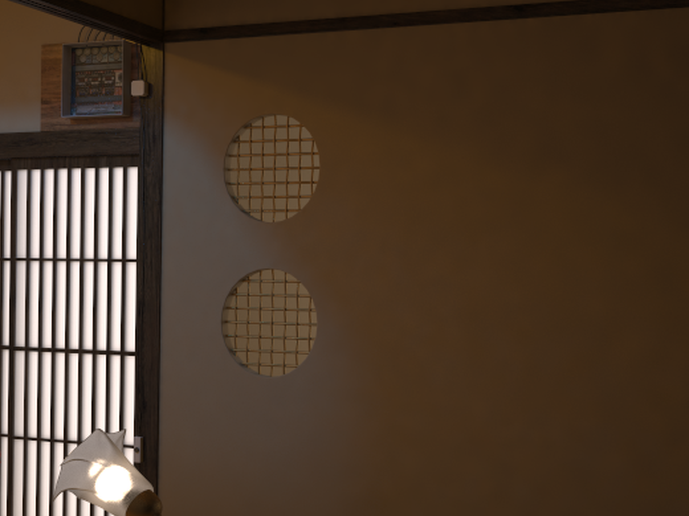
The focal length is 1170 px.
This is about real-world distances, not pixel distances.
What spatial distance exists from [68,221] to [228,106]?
0.89m

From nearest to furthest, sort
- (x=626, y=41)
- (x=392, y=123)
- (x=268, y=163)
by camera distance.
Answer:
(x=626, y=41) → (x=392, y=123) → (x=268, y=163)

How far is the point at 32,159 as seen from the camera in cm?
510

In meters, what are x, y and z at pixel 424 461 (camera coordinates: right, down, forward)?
(0.29, 0.74, 4.27)

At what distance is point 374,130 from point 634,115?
97 cm

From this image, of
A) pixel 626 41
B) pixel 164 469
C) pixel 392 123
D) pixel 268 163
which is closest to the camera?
pixel 626 41

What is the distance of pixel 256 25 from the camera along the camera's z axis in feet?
15.2

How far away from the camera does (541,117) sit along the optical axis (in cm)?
411

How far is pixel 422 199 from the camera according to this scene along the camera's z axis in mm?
4301

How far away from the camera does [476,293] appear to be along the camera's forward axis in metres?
4.20

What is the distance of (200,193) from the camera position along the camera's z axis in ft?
15.5

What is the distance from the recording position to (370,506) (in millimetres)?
4355

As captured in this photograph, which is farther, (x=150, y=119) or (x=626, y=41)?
(x=150, y=119)

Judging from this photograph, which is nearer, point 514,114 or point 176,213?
point 514,114

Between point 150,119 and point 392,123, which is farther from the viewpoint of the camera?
point 150,119

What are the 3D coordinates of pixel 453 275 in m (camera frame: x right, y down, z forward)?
(0.40, 0.06, 4.24)

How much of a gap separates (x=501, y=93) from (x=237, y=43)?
1112 millimetres

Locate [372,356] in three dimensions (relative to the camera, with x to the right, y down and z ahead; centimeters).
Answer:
(11, 37, 437)

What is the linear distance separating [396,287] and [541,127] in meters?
0.79

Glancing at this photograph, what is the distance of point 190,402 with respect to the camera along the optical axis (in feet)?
15.5

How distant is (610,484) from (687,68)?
144 centimetres

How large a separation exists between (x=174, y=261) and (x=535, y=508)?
1747mm

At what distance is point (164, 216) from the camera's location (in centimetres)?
479
